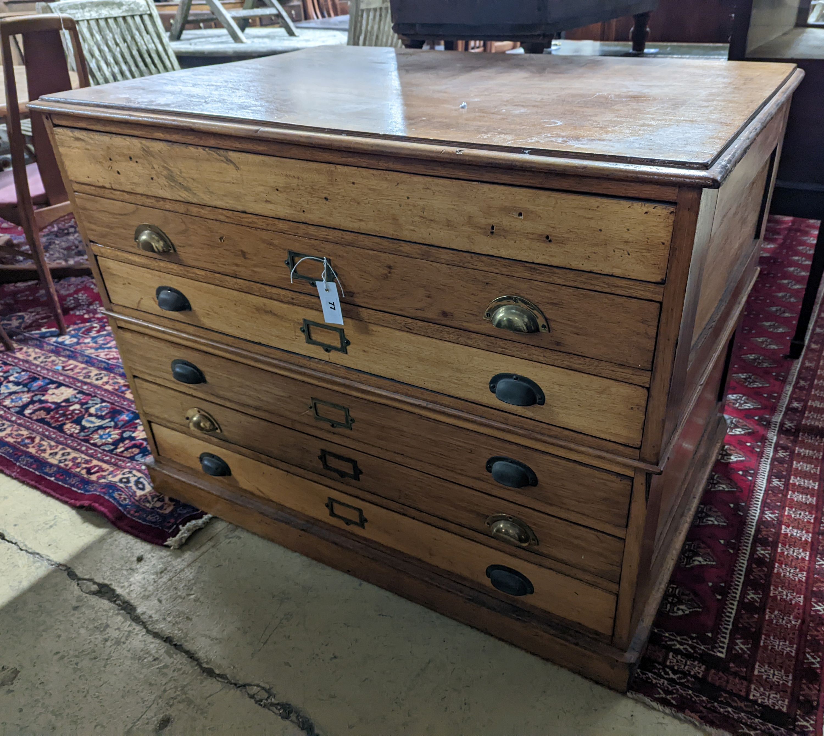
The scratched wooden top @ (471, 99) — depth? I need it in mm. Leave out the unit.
1656
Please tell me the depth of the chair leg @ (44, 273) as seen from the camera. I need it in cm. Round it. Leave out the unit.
292
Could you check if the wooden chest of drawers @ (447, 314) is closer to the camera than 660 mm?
No.
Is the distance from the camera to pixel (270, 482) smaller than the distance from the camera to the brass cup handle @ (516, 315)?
No.
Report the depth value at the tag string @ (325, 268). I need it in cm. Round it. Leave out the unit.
162
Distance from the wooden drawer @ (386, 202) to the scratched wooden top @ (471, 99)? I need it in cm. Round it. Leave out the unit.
28
